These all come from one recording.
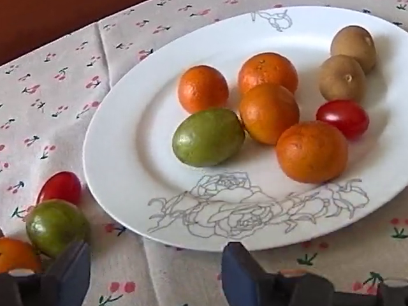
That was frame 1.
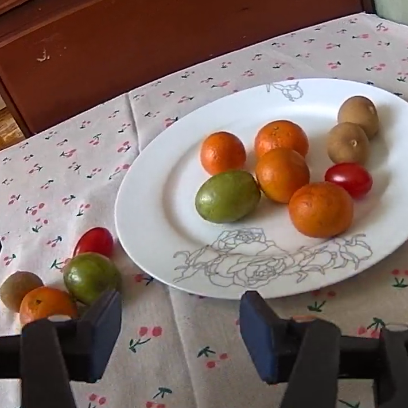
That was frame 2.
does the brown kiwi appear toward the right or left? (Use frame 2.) right
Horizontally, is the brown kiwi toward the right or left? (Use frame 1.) right
